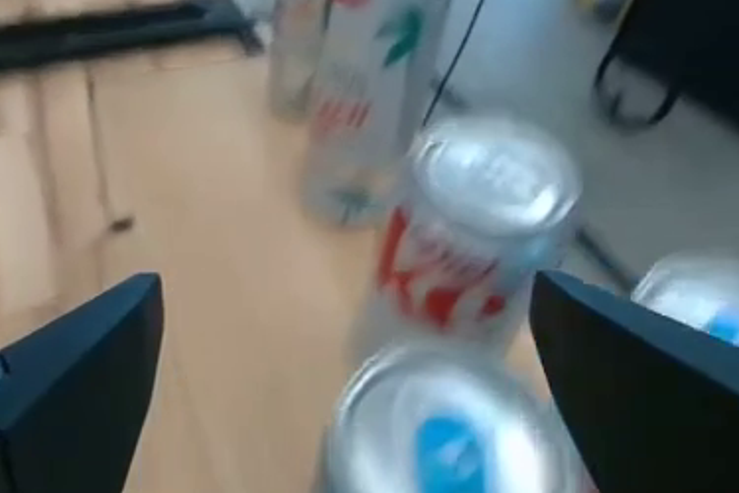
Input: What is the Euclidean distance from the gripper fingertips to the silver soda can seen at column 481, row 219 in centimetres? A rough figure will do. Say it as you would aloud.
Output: eleven centimetres
